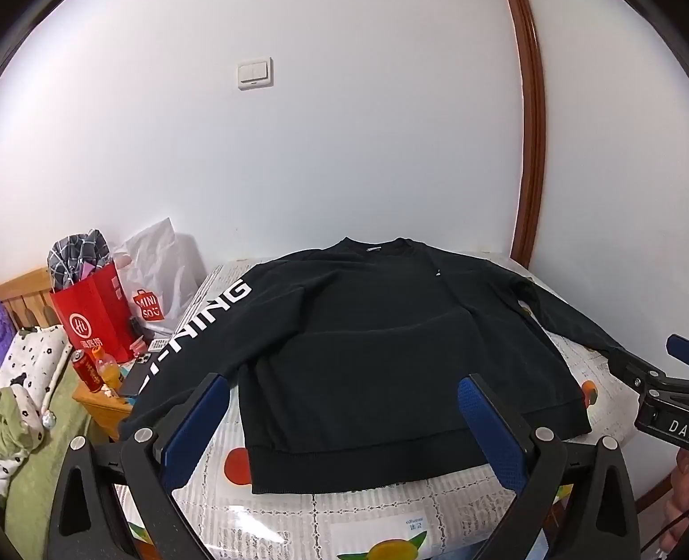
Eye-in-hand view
**Can you estimate how far the point at x=409, y=262 is from the white shopping bag at x=156, y=277 (cm)? Leave out the unit.**
64.3

**How far are the point at x=310, y=157 and the table at x=303, y=518 from each other (cm)? Leave out the unit.**
69.1

**What's the depth to the point at x=310, y=157 (cm)? Leave out the unit.**
63.1

**Which is at a greater distance from the camera, the point at x=455, y=461 or the table at x=303, y=518?**
point at x=455, y=461

**Camera distance of the white shopping bag at x=156, y=277 (cm)? Leave out the unit.**
58.3

**Quick one: depth of the black long-sleeved sweatshirt at x=361, y=344 (cm)? Leave out the unit.**
38.9

**Can you tell how far the point at x=433, y=366 is from the camera (cm)? Leave out the unit.**
34.4

**Which object has the greater depth, the point at x=133, y=335 or the point at x=487, y=510?**
point at x=133, y=335

